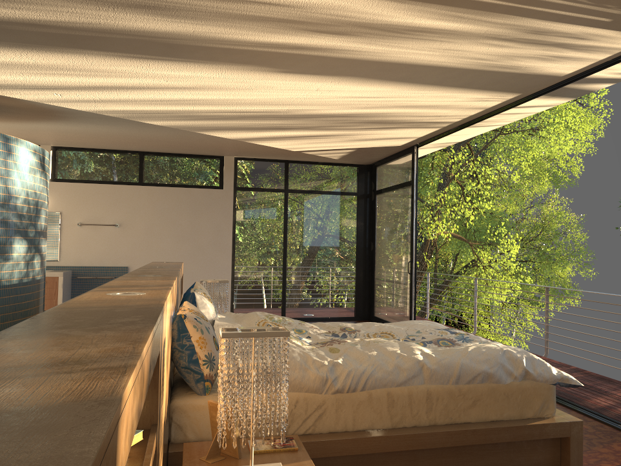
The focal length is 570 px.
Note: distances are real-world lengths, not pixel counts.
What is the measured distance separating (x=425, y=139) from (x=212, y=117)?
3.45 metres

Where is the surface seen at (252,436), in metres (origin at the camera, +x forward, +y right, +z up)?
(2.03, -0.20, -0.71)

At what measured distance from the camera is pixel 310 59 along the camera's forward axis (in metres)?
2.98

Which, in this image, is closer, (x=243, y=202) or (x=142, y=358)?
(x=142, y=358)

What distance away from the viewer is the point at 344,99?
13.2 feet

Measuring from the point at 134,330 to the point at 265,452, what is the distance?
1.20 metres

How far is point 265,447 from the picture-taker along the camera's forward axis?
232 centimetres

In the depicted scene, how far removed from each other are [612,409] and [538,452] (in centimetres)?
148

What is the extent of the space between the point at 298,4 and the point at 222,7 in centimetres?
29

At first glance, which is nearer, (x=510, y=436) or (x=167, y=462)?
(x=167, y=462)

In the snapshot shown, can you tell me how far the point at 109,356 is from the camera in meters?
1.00

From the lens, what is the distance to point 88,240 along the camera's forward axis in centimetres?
817

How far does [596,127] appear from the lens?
1429 cm

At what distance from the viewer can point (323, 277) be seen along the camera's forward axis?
352 inches

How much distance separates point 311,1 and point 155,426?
1.61 metres

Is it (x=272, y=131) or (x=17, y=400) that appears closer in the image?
(x=17, y=400)

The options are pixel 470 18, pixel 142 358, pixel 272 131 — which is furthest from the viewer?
pixel 272 131

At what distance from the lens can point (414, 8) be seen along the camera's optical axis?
2.40 meters

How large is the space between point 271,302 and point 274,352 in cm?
676

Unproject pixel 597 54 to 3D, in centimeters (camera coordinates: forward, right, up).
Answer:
(356, 186, 116)

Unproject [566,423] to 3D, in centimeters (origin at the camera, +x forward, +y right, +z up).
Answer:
(292, 134, -100)

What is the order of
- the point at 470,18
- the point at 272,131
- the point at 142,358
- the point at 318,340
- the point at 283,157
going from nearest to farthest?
the point at 142,358 → the point at 470,18 → the point at 318,340 → the point at 272,131 → the point at 283,157

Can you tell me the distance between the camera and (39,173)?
3.53 m
